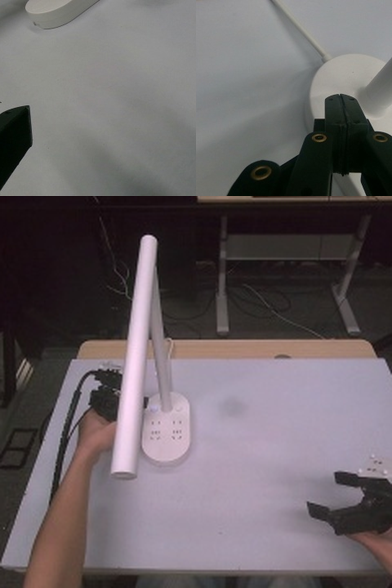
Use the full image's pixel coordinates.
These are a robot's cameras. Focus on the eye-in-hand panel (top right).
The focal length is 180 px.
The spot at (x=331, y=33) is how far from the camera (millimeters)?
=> 206 millimeters from the camera.
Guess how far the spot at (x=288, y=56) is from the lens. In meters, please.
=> About 0.185 meters.
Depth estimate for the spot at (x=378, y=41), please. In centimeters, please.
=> 20.9 centimeters, roughly.
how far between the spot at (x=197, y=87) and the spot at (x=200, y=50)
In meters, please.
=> About 0.038 meters.
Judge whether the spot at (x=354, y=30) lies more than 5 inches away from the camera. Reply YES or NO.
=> YES
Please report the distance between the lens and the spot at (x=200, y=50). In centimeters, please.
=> Somewhere near 17.9 centimeters.
